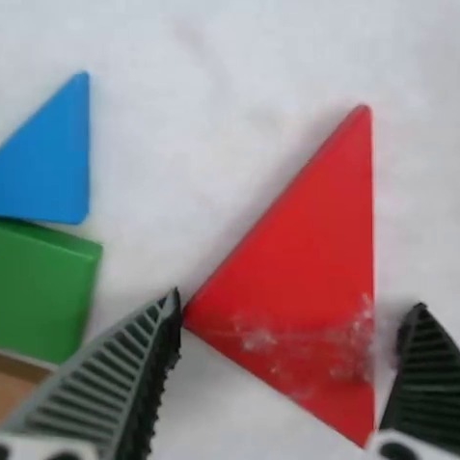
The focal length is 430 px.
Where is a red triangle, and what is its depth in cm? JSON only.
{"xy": [306, 287], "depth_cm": 11.0}
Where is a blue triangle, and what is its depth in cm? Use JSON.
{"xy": [32, 161], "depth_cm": 9.7}
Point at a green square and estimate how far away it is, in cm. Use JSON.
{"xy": [17, 287], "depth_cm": 10.8}
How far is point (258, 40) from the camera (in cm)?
9.6
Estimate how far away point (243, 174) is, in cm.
10.8
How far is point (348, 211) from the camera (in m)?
0.103
